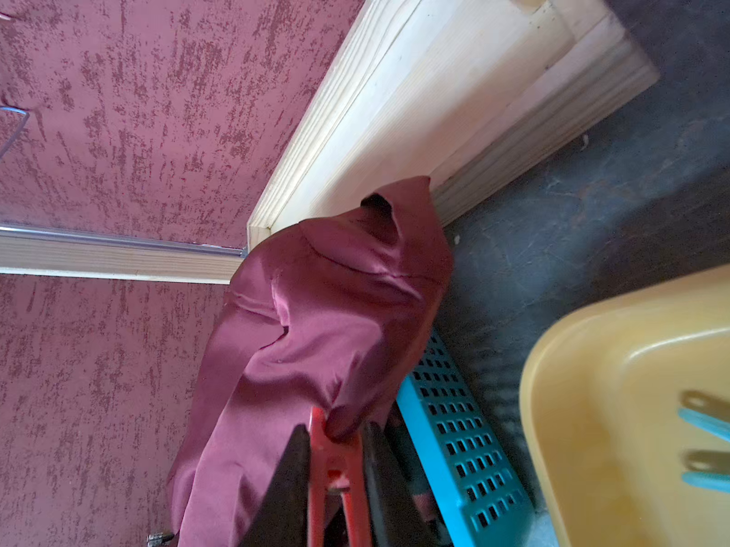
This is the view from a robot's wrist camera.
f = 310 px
To slide the yellow tray at <671, 346> toward the centre of the photo, which side of it should you push on, right or left?
Right
Which image half, left or right, should the arm drop a lid in so it shares a side with the part of the teal basket at <482, 500>?
Right
